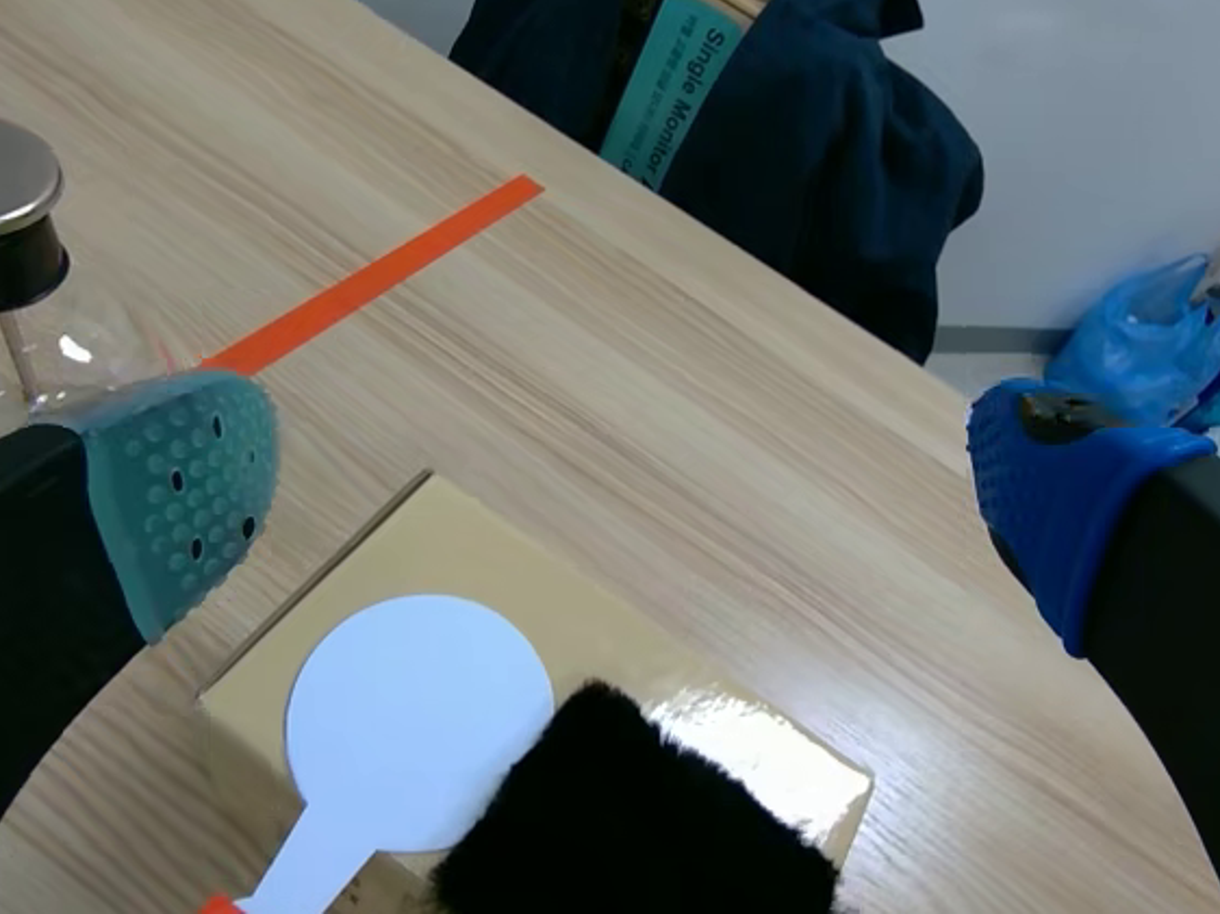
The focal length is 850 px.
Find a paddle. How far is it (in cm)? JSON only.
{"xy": [417, 715], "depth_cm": 23.5}
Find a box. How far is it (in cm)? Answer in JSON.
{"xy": [426, 537], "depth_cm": 27.0}
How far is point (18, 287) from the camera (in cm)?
25.0
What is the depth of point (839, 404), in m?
0.53
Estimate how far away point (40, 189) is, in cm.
24.1
